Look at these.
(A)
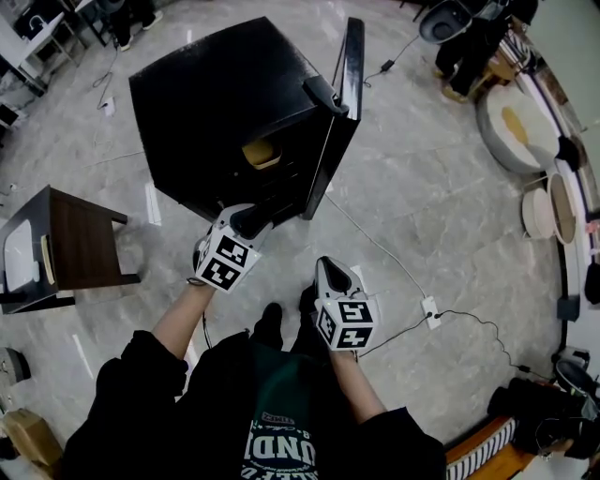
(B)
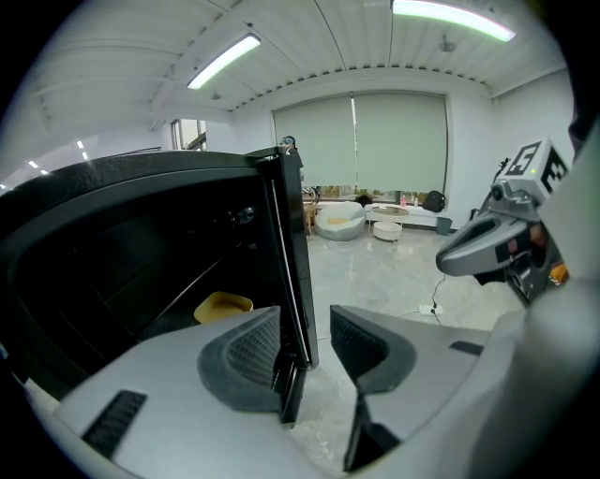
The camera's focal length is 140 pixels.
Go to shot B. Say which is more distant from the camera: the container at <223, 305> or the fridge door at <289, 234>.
Looks like the container.

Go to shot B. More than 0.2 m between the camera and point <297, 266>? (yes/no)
Yes.

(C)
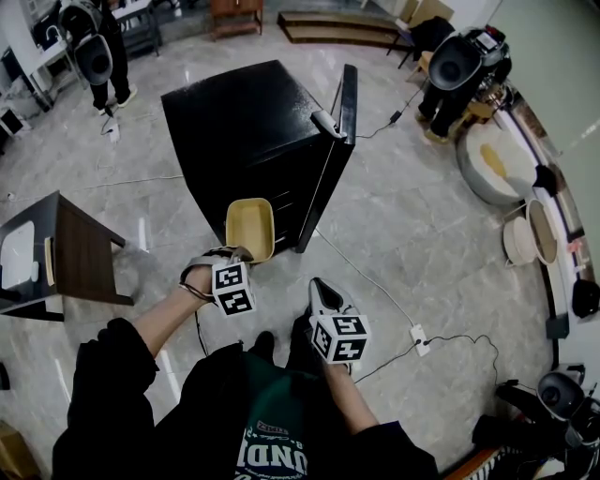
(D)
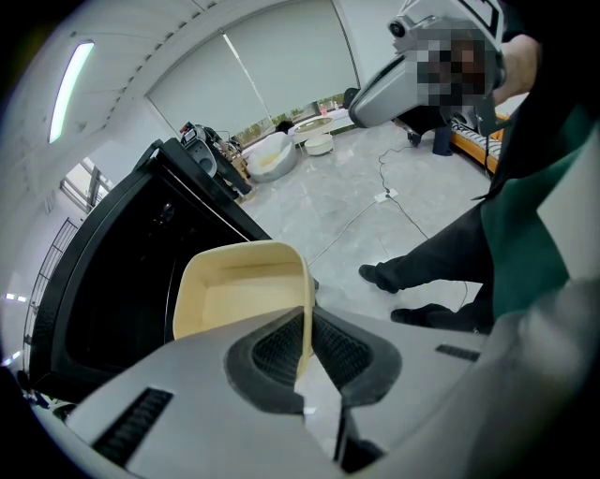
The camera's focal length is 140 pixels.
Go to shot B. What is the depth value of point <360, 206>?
Close to 2.330 m.

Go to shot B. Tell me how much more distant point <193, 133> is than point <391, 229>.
Around 1.775 m, I think.

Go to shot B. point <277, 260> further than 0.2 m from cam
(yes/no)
Yes.

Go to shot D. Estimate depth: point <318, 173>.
Approximately 1.761 m.

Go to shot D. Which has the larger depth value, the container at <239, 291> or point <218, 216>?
Point <218, 216> sits farther back.

